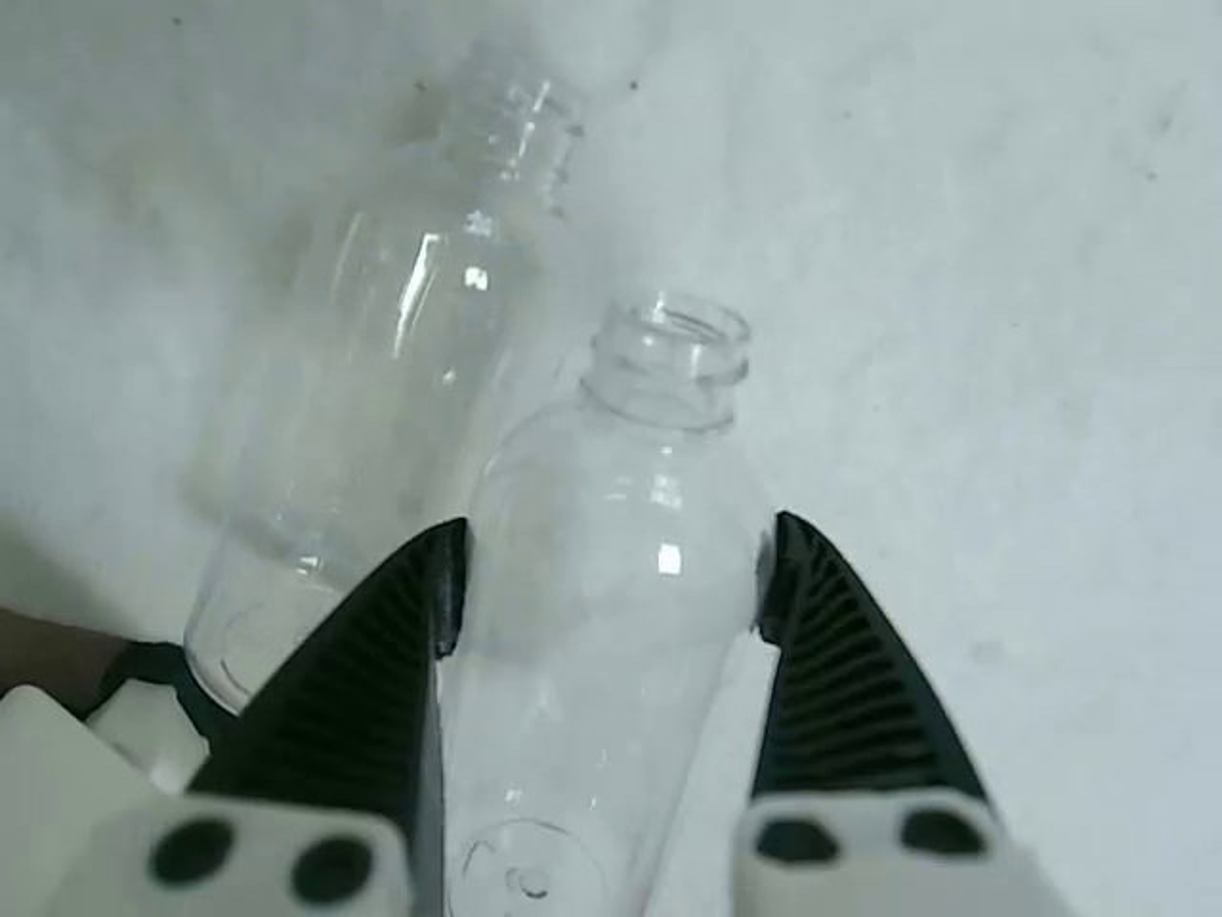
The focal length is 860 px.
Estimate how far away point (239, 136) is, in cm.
15.2
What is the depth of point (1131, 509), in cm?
19.5
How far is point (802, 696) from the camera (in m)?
0.102
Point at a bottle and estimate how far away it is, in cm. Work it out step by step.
Location: (401, 316)
Edge pixels: (277, 343), (469, 422)
Apparent size = √((469 - 277)² + (422 - 343)²) = 208 px
True size ≈ 3.9 cm
Depth = focal length × true size / apparent size = 860 × 3.9 / 208 = 16.1 cm
